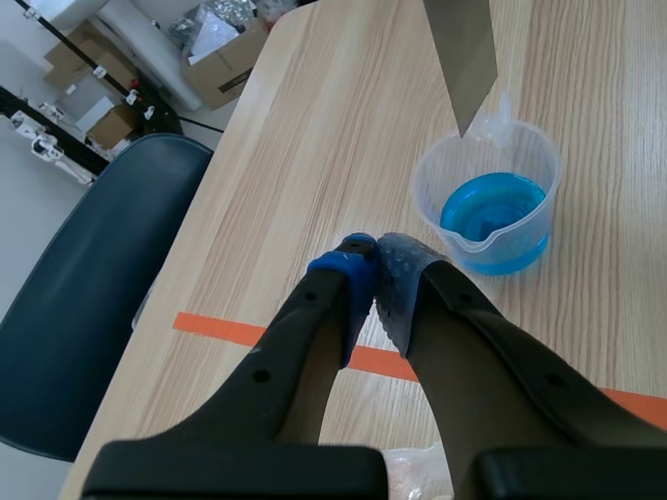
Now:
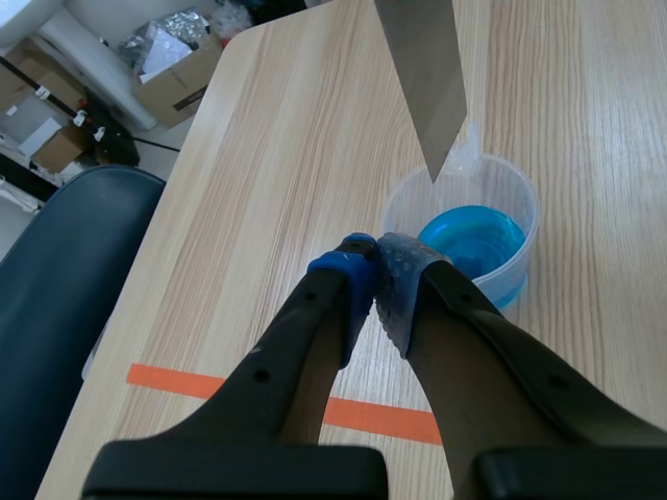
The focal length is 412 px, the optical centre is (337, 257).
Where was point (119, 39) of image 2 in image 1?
[170, 21]
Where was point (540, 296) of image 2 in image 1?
[561, 259]
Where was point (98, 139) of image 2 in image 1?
[148, 117]
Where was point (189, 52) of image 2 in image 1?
[235, 35]
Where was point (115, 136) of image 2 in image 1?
[163, 116]
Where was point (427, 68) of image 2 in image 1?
[458, 27]
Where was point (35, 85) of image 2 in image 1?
[94, 65]
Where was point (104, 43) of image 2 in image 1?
[156, 25]
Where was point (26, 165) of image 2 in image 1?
[82, 140]
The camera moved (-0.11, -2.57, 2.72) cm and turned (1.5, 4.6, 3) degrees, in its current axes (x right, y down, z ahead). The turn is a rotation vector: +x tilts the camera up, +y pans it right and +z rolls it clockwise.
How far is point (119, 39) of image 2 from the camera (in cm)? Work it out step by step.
Same point in image 1: (170, 21)
Lens distortion: small
Without the rotation = (170, 21) rotated by (-1.5, -4.6, -3) degrees = (121, 37)
Shift in x = 121 − 119 = 2 px, too small to triangulate
Depth by eye ≈ 207.6 cm
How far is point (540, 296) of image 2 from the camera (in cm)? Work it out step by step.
Same point in image 1: (561, 259)
Lens distortion: small
Without the rotation = (561, 259) rotated by (-1.5, -4.6, -3) degrees = (520, 259)
Shift in y = 259 − 296 = -37 px
Pixels from centre = 259 − 257 = 2 px
Depth = (focal length × move down − pixels from centre × move ahead) / shift = (412 × (-2.57) − 2 × 2.72) / (-37) = (-1058.84 − 5.44) / (-37) = -1064.28 / (-37) = 28.8 cm
